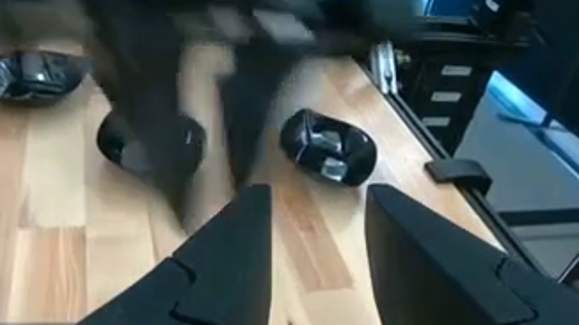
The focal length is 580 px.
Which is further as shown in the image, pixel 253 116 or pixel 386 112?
pixel 386 112

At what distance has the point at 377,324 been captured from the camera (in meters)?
0.39

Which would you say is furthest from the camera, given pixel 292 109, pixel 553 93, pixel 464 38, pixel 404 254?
pixel 553 93

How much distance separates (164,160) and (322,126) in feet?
1.01

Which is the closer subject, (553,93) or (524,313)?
(524,313)

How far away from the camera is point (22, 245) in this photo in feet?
1.22

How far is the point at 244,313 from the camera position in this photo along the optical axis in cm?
7.1

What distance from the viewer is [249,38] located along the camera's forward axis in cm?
21.5

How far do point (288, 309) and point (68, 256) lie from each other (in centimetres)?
14.6

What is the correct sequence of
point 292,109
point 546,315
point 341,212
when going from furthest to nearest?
1. point 292,109
2. point 341,212
3. point 546,315

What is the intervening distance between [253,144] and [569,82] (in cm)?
239.0

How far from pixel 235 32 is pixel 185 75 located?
26 millimetres

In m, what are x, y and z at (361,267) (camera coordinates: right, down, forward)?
(0.051, 0.074, 0.422)

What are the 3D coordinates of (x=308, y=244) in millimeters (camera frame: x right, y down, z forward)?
(13, 59, 430)

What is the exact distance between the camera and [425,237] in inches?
3.28

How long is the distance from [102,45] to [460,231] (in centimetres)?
14.9

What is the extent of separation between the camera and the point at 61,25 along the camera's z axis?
189mm

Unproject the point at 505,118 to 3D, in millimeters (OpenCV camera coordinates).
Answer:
(944, -198, 2544)

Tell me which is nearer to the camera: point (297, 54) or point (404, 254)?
point (404, 254)

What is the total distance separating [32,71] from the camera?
1.571 ft

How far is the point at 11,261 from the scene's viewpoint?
360 millimetres

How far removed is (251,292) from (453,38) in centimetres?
75.2

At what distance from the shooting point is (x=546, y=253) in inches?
73.81
